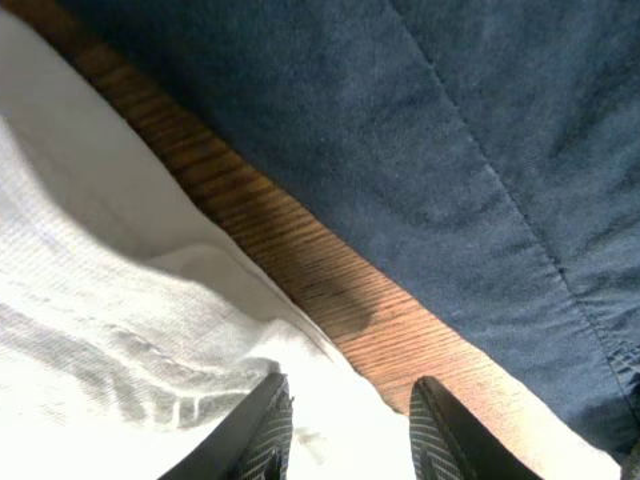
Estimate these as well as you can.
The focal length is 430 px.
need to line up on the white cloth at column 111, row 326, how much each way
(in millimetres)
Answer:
45 mm to the left and 21 mm up in the end effector's frame.
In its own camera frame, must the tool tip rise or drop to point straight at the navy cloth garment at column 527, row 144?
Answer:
Up.
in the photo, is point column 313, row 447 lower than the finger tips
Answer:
Yes.
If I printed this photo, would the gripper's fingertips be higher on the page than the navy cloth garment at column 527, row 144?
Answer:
No.
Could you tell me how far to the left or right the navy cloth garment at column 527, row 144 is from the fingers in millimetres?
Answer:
For the navy cloth garment at column 527, row 144: 26 mm to the right.
